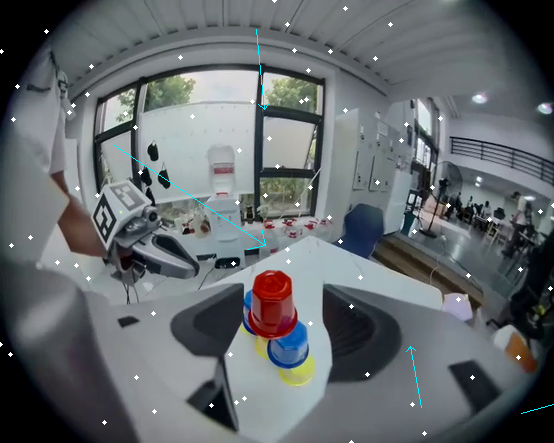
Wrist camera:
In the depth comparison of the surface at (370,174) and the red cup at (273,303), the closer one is the red cup at (273,303).
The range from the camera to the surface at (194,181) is 5.0 feet.
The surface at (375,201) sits 5.0 feet from the camera.
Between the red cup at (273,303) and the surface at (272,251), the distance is 4.9 feet.
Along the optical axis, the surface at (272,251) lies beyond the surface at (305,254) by 3.1 feet.
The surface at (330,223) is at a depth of 5.5 feet.
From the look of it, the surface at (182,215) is 5.2 feet from the camera.
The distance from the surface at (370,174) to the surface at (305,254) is 4.6 feet.
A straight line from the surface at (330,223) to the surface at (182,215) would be 6.8 feet long.
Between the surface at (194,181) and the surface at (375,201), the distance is 8.0 feet.
